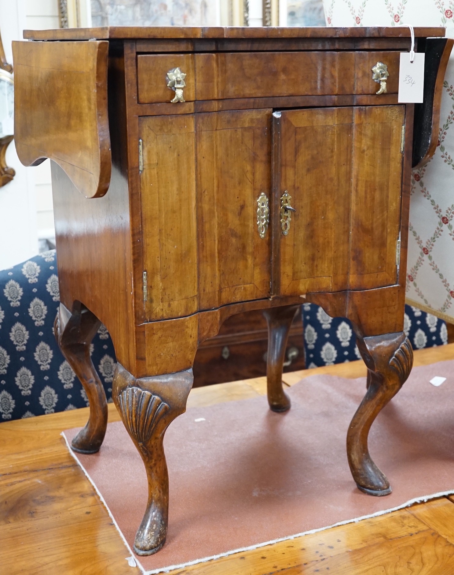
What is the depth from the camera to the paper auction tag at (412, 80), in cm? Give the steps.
Edges: (408, 52), (406, 103)
Physical size across the view: about 8.9 cm
Apparent size = sqrt((408 - 406)^2 + (103 - 52)^2) = 51 px
Focal length: about 720 px
Distance = focal length * physical size / apparent size = 720 * 8.9 / 51 = 125.6 cm
